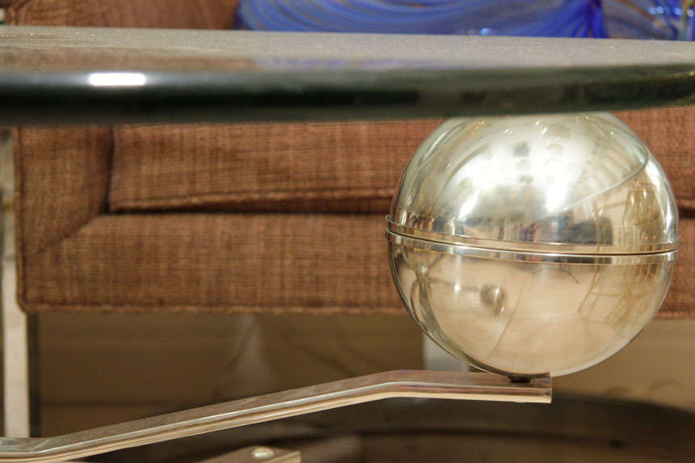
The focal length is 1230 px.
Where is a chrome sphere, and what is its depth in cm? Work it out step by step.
Location: (533, 240)
Edges: (389, 250), (676, 230)
Apparent size = √((676 − 389)² + (250 − 230)²) = 288 px
True size ≈ 16.0 cm
Depth = focal length × true size ÷ apparent size = 1230 × 16.0 ÷ 288 = 68.3 cm
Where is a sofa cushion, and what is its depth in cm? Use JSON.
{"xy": [381, 157], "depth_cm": 105.9}
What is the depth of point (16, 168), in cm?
99.3
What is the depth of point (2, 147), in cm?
99.7
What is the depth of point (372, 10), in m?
1.185
